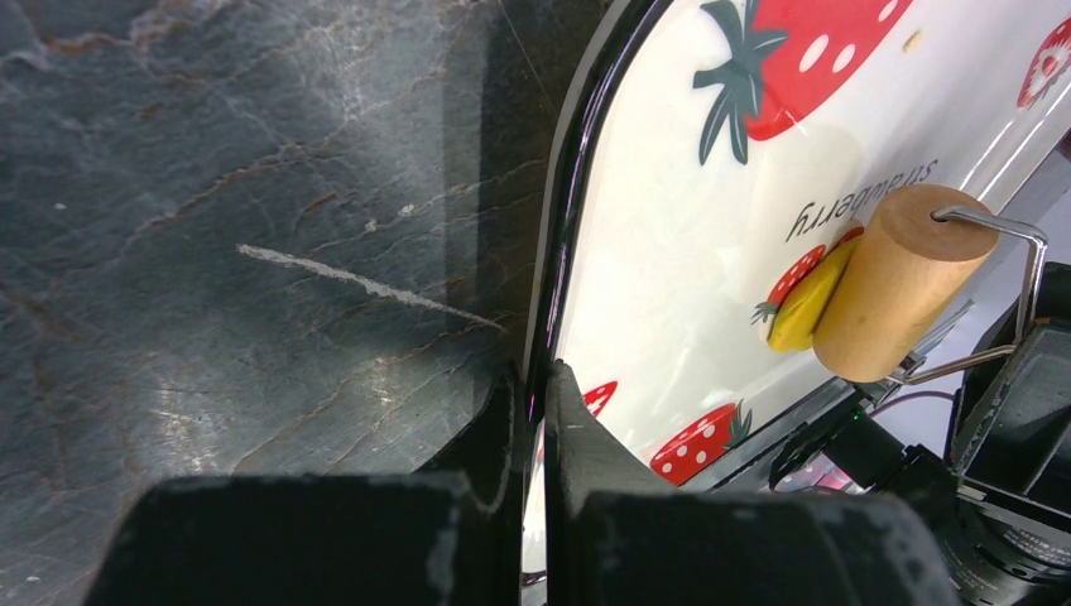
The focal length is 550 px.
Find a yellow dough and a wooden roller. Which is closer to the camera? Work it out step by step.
Yellow dough: at (801, 309), depth ≈ 24.5 cm
Wooden roller: at (916, 258), depth ≈ 19.6 cm
Compare the depths: 19.6 < 24.5
Closer to the camera: wooden roller
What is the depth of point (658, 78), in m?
0.110
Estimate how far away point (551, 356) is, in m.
0.133
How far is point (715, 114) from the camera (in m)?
0.128
